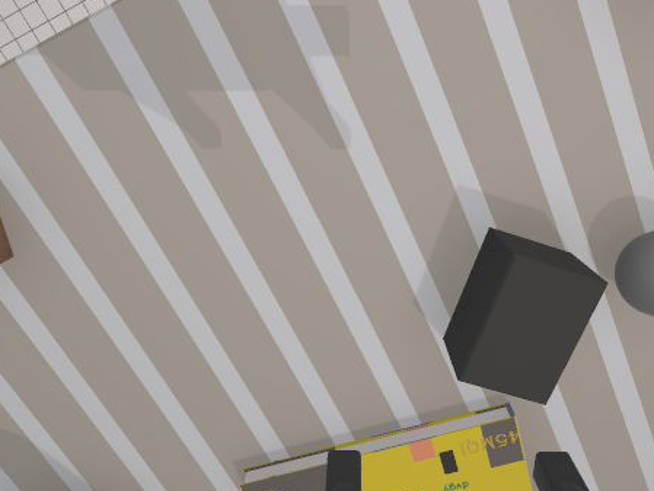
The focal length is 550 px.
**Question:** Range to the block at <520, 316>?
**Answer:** It's about 0.242 m away.

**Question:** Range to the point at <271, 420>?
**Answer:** It's about 0.317 m away.

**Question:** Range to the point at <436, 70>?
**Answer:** It's about 0.257 m away.

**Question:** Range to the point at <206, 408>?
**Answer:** It's about 0.317 m away.

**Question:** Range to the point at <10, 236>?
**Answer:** It's about 0.290 m away.

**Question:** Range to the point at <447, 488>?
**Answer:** It's about 0.310 m away.

